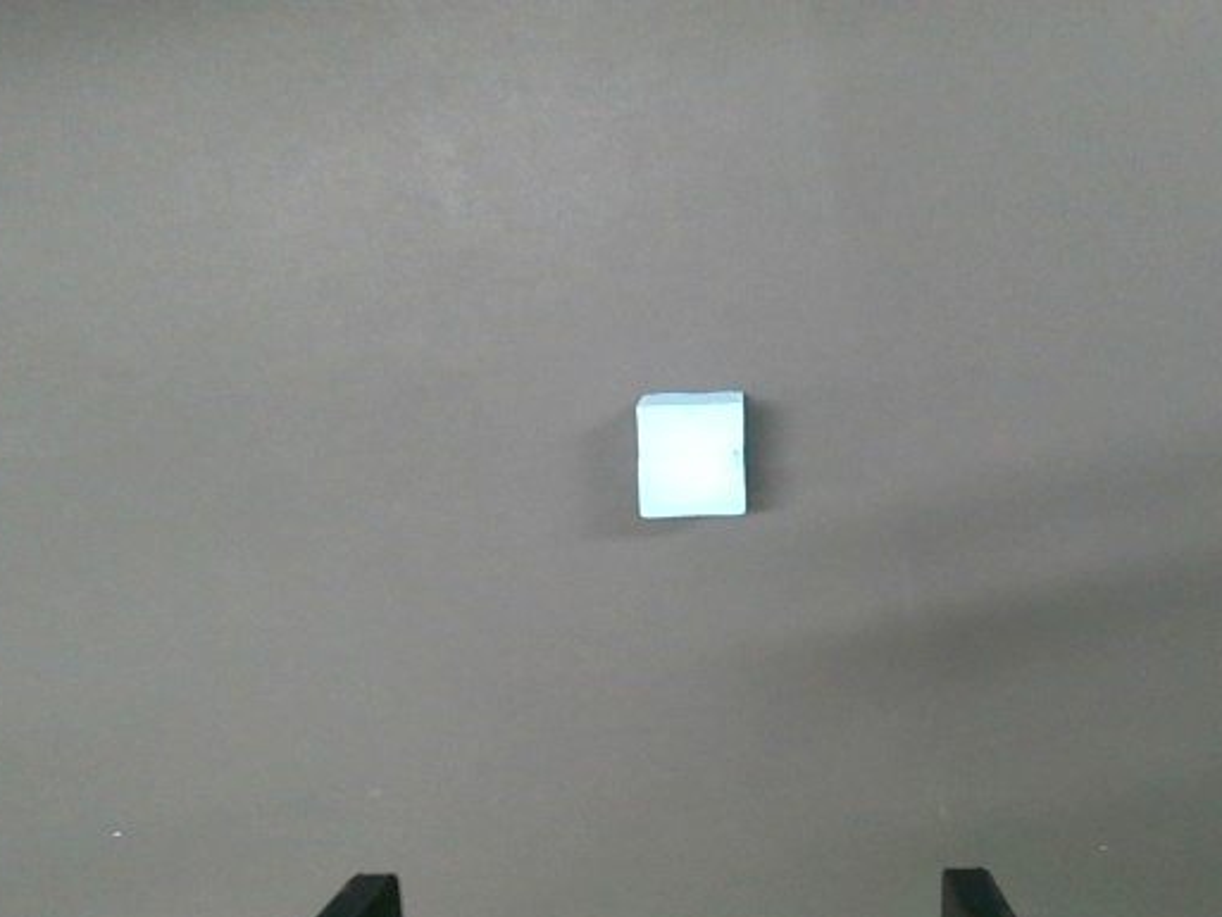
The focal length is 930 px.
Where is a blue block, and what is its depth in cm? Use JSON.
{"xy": [691, 475], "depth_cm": 51.0}
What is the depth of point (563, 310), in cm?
53.5
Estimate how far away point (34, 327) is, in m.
0.539
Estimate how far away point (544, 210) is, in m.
0.519
